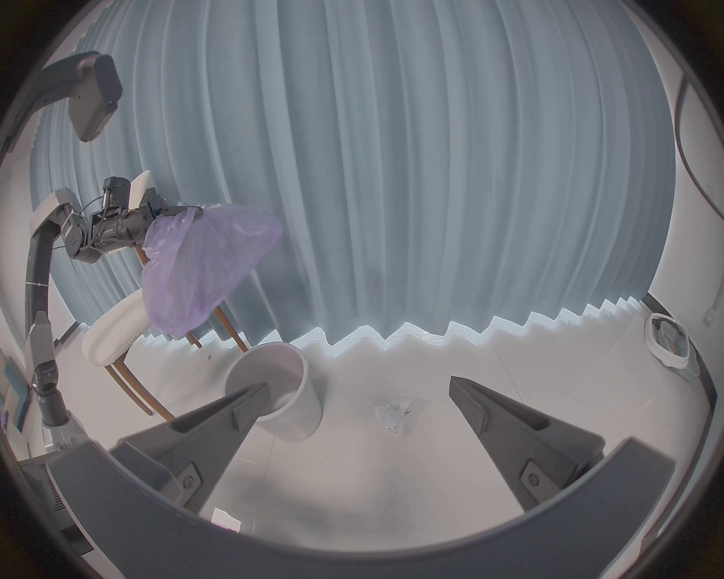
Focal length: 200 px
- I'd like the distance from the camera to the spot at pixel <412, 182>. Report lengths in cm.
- The camera is 48.9 centimeters from the spot at pixel <412, 182>.
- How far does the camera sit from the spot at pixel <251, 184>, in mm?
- Maybe 485 millimeters.
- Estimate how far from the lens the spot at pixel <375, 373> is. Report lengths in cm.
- Roughly 66.7 centimeters from the viewpoint.
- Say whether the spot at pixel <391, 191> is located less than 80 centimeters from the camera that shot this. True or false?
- true
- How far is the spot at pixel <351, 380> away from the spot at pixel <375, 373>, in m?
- It comes to 0.089 meters.
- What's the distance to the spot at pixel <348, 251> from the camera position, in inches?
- Roughly 25.3 inches.
